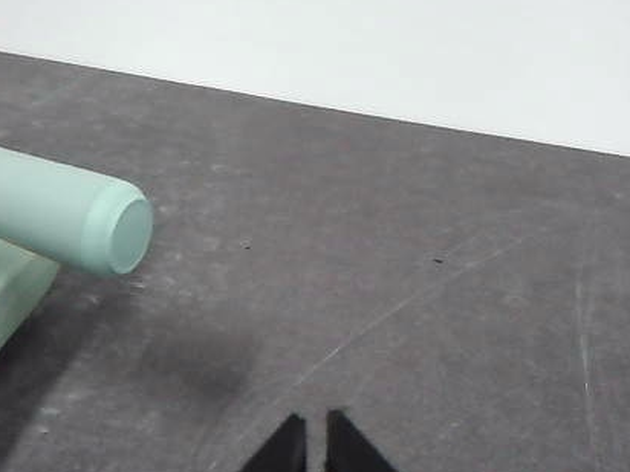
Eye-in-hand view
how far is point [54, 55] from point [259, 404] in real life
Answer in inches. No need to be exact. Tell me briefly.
The straight-line distance between point [259, 404] and point [54, 55] is 22 in.
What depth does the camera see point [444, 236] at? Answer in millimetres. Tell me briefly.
Along the camera's viewing axis, point [444, 236] is 497 mm out.
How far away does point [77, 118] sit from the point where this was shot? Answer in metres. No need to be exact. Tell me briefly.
Relative to the camera, point [77, 118] sits at a depth of 0.59 m.
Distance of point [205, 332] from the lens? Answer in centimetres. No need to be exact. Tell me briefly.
Along the camera's viewing axis, point [205, 332] is 36 cm out.
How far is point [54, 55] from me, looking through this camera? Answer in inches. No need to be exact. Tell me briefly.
Seen from the camera, point [54, 55] lies at a depth of 29 in.
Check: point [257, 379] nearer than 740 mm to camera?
yes
